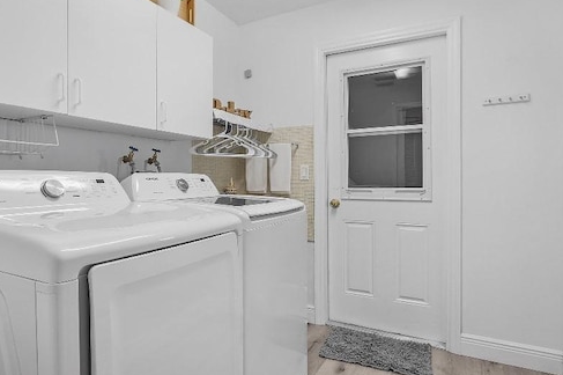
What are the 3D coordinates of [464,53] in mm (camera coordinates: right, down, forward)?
(1184, -875, 2470)

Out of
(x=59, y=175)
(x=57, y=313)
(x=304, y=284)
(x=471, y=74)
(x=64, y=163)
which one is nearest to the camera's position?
(x=57, y=313)

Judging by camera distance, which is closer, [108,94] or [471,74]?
[108,94]

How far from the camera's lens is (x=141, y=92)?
170cm

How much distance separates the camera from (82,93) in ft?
4.65

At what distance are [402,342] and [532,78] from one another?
188 centimetres

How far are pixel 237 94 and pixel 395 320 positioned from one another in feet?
7.17

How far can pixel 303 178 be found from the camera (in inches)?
118

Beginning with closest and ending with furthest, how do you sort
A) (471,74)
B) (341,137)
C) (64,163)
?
(64,163)
(471,74)
(341,137)

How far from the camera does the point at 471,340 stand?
250 cm

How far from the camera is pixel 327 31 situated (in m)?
2.88

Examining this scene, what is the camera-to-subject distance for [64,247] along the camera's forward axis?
2.44 ft

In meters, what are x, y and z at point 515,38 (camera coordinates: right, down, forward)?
(1.42, -0.91, 2.34)

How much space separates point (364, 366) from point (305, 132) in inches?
66.3

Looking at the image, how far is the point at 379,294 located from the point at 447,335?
0.49 m

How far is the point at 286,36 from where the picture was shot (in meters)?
3.04

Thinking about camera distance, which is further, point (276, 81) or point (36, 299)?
point (276, 81)

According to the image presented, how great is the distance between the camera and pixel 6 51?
116 centimetres

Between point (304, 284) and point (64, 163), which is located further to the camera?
point (304, 284)

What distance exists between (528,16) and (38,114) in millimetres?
2712

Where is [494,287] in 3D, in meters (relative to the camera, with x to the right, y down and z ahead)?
(1.32, 0.62, 2.44)

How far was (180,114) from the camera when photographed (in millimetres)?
1983

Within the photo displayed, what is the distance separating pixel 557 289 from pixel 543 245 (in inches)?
10.1
